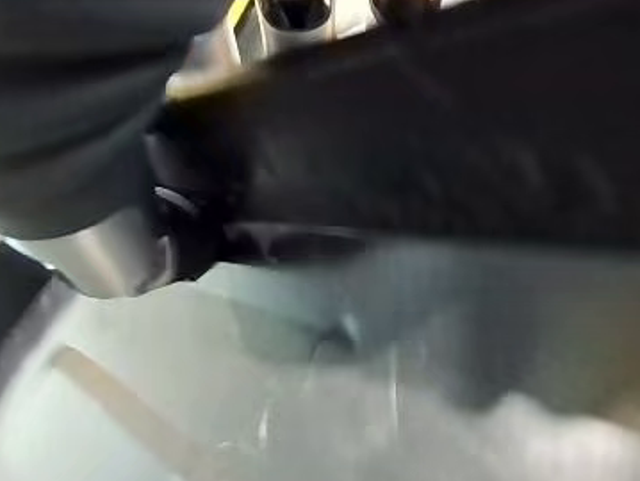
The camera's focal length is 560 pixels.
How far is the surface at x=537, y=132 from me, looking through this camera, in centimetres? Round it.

8cm

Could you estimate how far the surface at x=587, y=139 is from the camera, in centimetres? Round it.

8cm

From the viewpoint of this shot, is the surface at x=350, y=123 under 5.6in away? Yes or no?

yes

